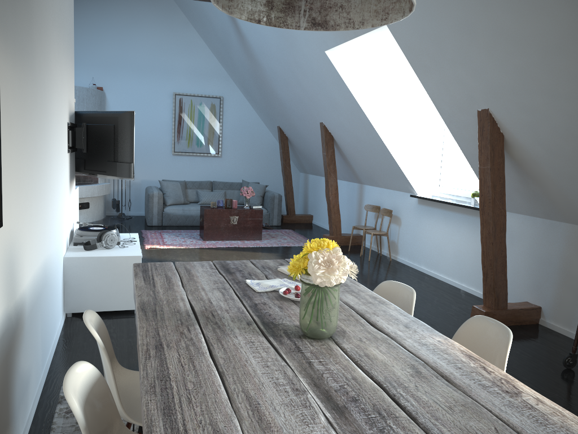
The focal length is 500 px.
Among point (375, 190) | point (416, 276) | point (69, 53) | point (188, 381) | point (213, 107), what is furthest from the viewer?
point (213, 107)

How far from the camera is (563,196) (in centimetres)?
407

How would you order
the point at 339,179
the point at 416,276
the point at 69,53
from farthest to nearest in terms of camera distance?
1. the point at 339,179
2. the point at 416,276
3. the point at 69,53

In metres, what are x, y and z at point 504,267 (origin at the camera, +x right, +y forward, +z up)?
(1.88, 4.36, -0.43)

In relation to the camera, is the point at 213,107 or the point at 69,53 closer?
the point at 69,53

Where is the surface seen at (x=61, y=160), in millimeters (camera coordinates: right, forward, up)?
(-1767, 3892, 441)

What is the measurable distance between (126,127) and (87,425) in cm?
357

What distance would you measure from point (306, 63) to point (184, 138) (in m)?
4.13

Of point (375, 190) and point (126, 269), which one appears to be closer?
point (126, 269)

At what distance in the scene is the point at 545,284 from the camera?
177 inches

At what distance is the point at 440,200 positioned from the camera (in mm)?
5807

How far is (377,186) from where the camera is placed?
7440 millimetres

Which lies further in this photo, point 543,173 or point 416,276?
point 416,276

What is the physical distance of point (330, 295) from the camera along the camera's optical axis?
5.84 ft

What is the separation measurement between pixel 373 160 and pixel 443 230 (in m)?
1.49

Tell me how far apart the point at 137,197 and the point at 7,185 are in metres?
7.91

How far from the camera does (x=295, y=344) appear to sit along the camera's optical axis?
1.76 m

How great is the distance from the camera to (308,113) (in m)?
7.71

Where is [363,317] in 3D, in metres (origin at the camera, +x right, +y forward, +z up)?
(0.31, 2.11, -0.42)

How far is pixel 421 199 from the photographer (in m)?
6.16

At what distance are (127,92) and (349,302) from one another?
27.3ft

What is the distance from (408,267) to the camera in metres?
6.53

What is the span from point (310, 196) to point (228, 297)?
7925 mm
